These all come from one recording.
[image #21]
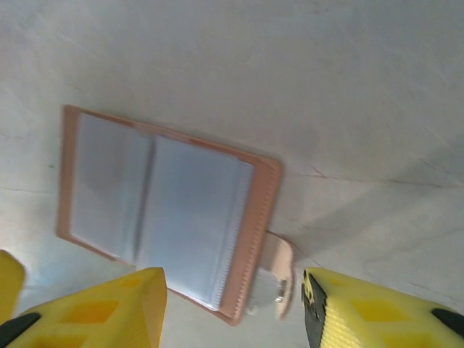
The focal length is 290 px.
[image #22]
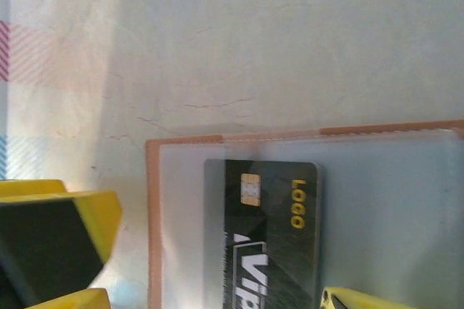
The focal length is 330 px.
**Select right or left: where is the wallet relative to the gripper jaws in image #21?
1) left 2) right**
1

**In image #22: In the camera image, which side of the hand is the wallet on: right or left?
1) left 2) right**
2

